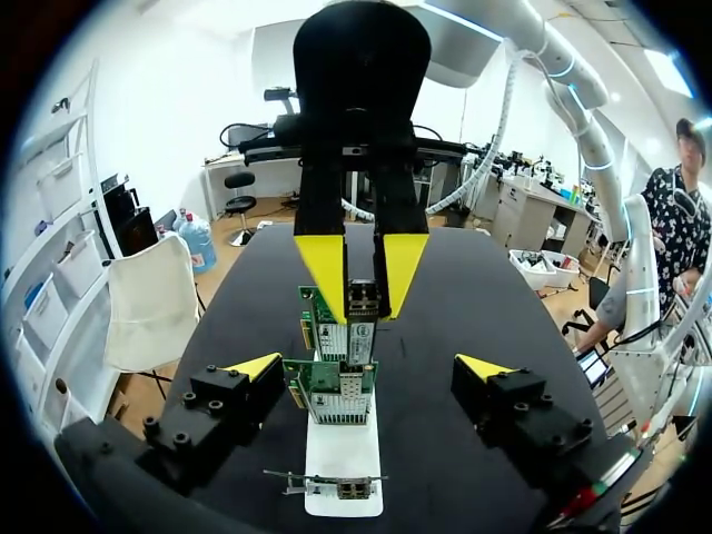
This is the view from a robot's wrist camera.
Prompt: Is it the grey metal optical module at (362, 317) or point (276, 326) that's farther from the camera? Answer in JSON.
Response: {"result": "point (276, 326)"}

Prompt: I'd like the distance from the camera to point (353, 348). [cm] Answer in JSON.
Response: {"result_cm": 13.1}

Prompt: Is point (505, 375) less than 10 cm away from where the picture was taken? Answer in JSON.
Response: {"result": true}

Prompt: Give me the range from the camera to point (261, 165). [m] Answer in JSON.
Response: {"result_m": 2.665}

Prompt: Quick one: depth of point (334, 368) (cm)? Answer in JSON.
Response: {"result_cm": 14.8}

